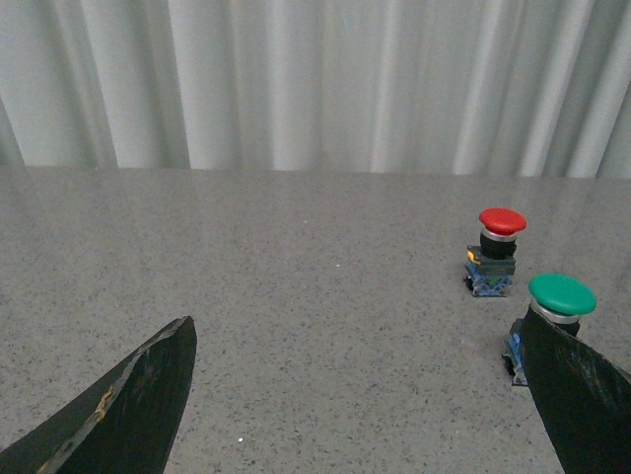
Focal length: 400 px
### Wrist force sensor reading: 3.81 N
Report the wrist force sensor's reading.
The wrist force sensor reads 3.81 N.

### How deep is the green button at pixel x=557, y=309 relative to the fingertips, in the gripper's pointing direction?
0.108 m

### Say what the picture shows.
Two push buttons, one red and one green, stand on a speckled grey surface in front of a pale curtain, with dark gripper fingers at the lower left and right.

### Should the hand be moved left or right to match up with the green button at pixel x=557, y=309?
right

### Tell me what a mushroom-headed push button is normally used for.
It is normally pressed by hand to operate or stop a machine.

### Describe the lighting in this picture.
The lighting is soft and fairly even, with no harsh shadows.

